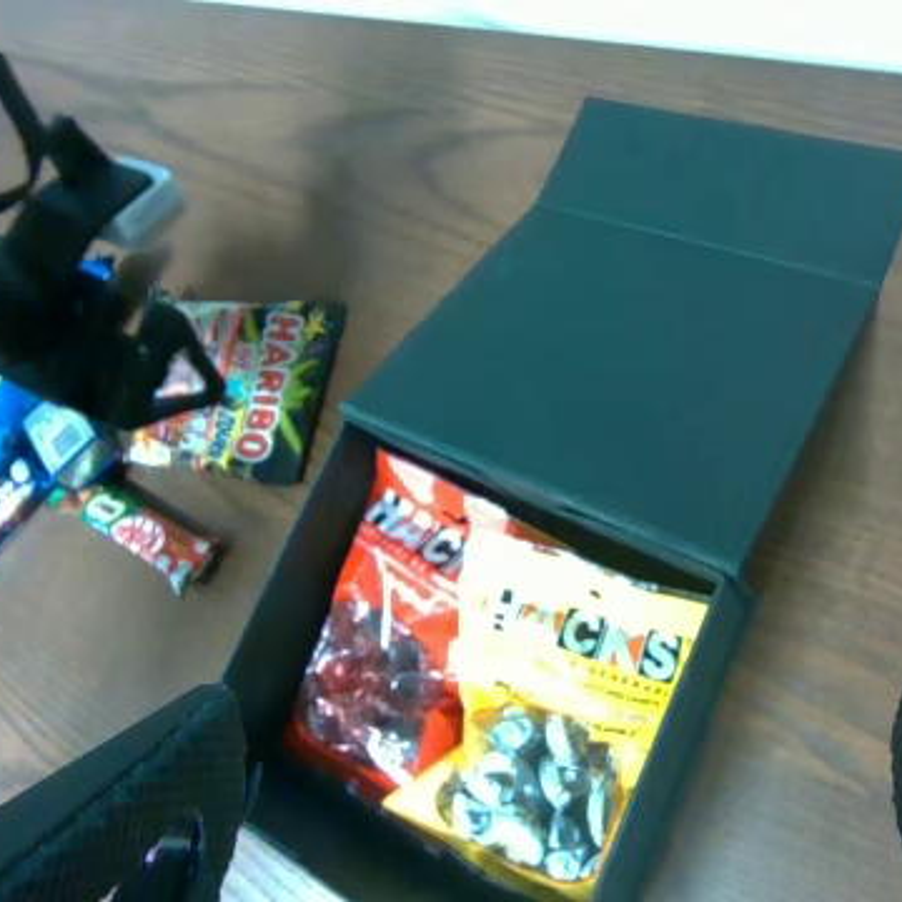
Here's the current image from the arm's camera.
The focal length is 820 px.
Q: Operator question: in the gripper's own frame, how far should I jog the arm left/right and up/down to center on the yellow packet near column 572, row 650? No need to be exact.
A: 0.01 meters right, then 0.16 meters down
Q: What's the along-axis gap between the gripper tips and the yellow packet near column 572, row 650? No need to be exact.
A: 0.21 meters
